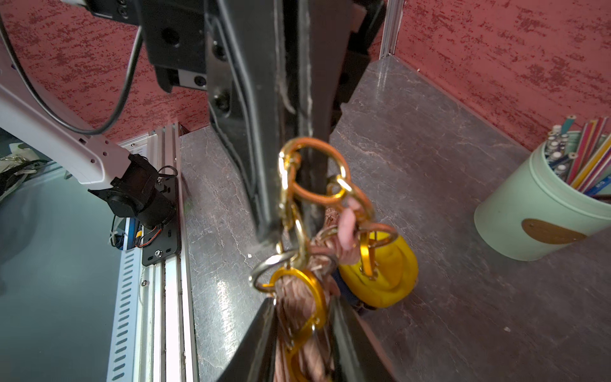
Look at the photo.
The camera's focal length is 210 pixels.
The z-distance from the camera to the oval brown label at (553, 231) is 26.8 cm.
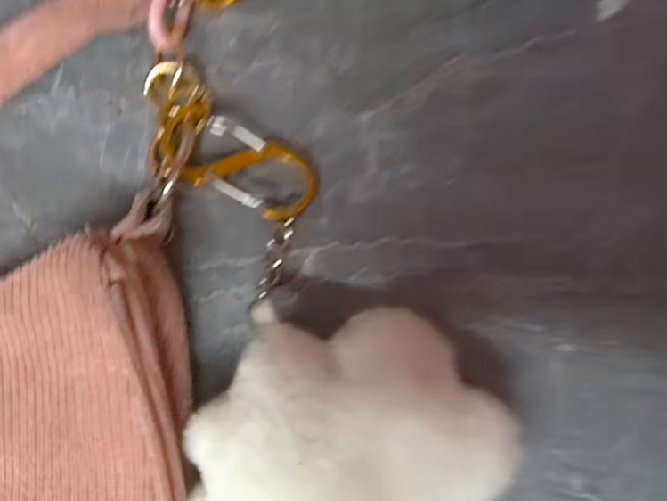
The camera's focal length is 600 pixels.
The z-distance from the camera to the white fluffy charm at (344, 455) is 16.4 cm.
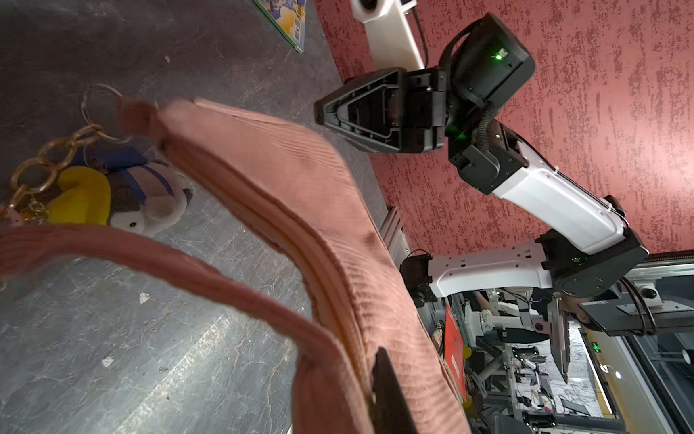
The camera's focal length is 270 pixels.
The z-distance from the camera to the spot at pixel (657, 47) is 49.7 cm.
